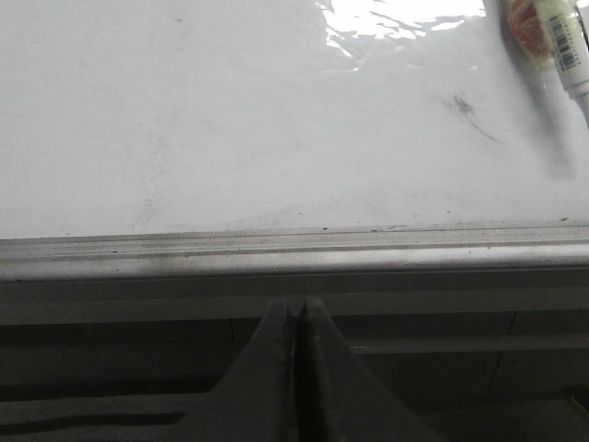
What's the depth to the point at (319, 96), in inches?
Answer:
8.6 inches or so.
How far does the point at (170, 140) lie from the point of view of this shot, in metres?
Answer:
It's 0.219 metres away.
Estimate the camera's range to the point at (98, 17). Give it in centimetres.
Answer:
It's about 22.5 centimetres away.
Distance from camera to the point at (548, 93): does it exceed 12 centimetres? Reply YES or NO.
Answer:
YES
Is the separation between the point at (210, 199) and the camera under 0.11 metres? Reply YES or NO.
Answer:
NO
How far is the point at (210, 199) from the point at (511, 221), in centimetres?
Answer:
roughly 14.0 centimetres
